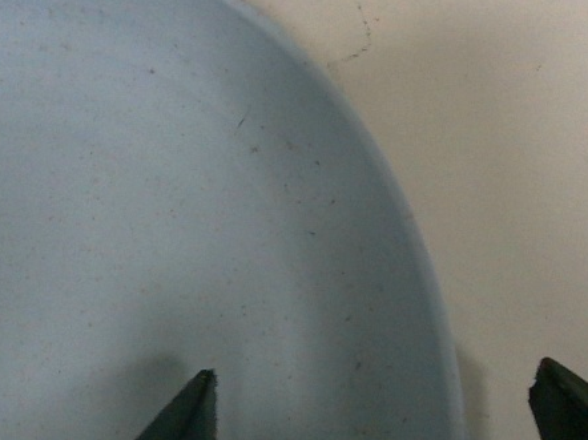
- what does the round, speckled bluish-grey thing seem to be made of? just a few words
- ceramic, by the look of it
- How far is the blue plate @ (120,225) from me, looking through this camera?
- about 12.2 centimeters
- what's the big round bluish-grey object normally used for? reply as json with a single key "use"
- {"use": "serving food"}
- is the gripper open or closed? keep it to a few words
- it's open
